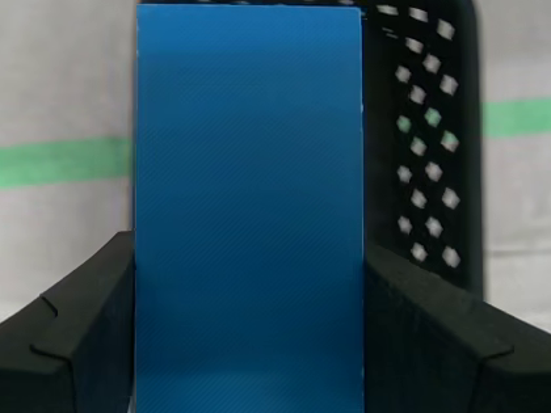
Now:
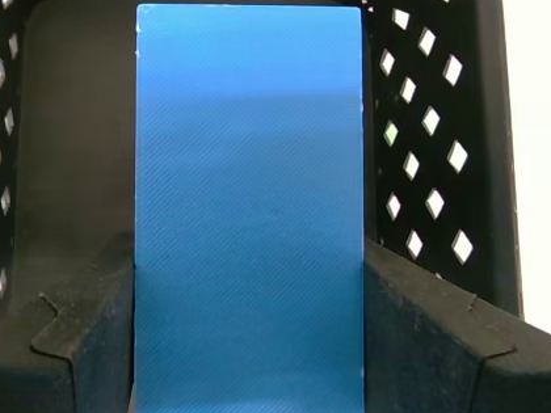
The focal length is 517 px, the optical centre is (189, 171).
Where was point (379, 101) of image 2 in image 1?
[394, 103]
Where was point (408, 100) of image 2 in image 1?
[418, 102]
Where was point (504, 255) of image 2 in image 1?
[475, 201]
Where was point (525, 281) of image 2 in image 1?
[493, 230]
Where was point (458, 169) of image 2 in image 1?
[448, 148]
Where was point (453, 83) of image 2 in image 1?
[451, 95]
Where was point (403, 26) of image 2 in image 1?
[415, 51]
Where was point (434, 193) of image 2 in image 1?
[432, 164]
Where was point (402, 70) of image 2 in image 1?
[412, 80]
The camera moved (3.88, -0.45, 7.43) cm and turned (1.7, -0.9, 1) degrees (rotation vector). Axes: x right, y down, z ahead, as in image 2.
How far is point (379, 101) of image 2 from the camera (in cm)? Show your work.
Same point in image 1: (394, 103)
Lens distortion: small
With the camera's turn undone = (394, 103) rotated by (-1.7, 0.9, -1) degrees = (402, 115)
Shift in x = 402 − 379 = 23 px
Pixels from centre = 402 − 189 = 213 px
Depth = (focal length × move right − pixels from centre × move ahead) ÷ shift = (517 × 3.88 − 213 × 7.43) ÷ 23 = (2005.96 − 1582.59) ÷ 23 = 423.37 ÷ 23 = 18.4 cm
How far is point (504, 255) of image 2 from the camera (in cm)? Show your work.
Same point in image 1: (475, 201)
Lens distortion: small
With the camera's turn undone = (475, 201) rotated by (-1.7, 0.9, -1) degrees = (487, 212)
Shift in y = 212 − 255 = -43 px
Pixels from centre = 212 − 171 = 41 px
Depth = (focal length × move down − pixels from centre × move ahead) ÷ shift = (517 × (-0.45) − 41 × 7.43) ÷ (-43) = (-232.65 − 304.63) ÷ (-43) = -537.28 ÷ (-43) = 12.5 cm
